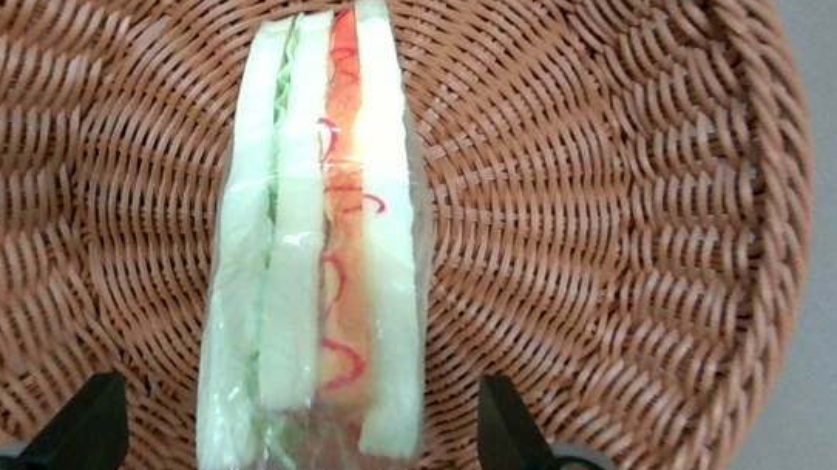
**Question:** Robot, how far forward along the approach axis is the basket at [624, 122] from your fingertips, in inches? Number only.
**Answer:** 2.9

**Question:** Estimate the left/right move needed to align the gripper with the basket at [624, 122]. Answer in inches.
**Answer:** right by 4.6

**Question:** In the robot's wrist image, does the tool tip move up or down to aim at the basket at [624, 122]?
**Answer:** up

